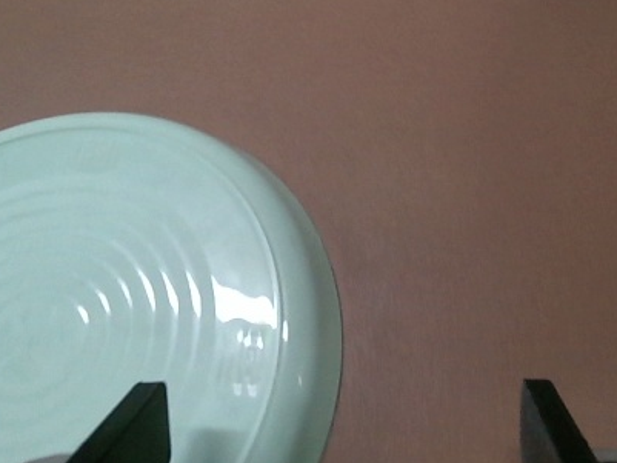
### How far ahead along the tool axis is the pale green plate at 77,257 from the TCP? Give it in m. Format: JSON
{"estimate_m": 0.027}

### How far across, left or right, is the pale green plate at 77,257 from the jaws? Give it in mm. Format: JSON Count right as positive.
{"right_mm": -87}

